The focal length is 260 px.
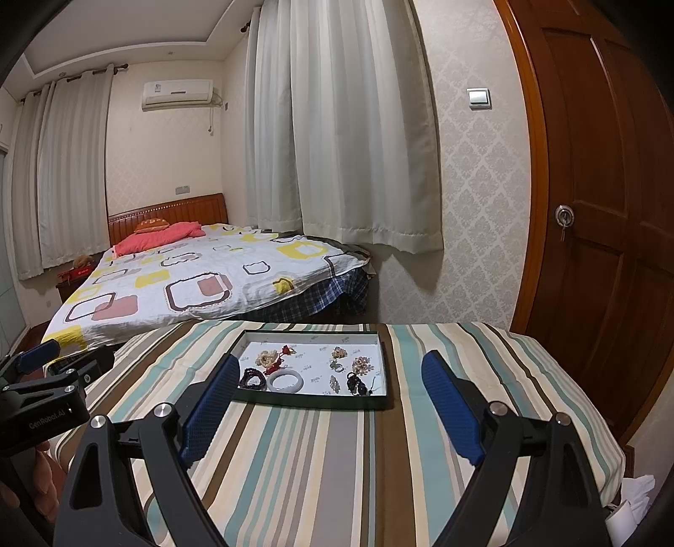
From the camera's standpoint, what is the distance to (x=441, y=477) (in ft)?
0.849

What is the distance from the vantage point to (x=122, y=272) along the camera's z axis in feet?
3.750

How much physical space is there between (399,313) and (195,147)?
277.7 cm

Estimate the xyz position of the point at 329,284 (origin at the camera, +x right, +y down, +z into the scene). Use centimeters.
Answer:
(0.4, -1.9, 112.7)

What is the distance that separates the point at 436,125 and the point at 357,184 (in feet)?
1.438

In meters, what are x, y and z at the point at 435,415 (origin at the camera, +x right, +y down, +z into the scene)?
(0.182, 0.215, 0.374)

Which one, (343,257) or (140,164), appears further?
(140,164)

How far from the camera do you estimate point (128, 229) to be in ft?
6.696

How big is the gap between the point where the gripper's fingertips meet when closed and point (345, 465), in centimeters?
27.6

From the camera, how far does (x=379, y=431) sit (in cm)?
35.8

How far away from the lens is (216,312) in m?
0.844

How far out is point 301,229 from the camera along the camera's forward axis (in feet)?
5.251

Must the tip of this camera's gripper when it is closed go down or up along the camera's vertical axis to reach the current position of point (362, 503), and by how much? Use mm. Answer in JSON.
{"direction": "down", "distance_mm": 237}

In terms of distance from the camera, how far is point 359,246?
1.283 m

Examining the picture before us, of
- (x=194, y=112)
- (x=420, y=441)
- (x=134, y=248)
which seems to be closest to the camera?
(x=420, y=441)

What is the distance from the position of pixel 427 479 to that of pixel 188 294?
924 millimetres

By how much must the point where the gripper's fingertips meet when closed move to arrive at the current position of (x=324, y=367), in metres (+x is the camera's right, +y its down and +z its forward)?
(-0.011, 0.129, 0.393)

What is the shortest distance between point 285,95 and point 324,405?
5.321ft

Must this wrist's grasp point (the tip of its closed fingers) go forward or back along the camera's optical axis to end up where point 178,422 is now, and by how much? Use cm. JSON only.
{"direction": "back", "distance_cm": 6.3}

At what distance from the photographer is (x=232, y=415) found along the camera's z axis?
39.4cm

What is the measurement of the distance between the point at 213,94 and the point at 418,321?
125.41 inches

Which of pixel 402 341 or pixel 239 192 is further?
pixel 239 192

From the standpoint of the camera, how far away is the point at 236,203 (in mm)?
2509

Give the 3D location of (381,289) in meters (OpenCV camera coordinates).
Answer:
(0.258, 0.003, 1.260)

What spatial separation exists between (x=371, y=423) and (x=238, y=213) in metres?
2.604

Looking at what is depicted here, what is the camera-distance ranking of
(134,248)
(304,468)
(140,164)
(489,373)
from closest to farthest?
1. (304,468)
2. (489,373)
3. (134,248)
4. (140,164)

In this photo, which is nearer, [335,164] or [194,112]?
[335,164]
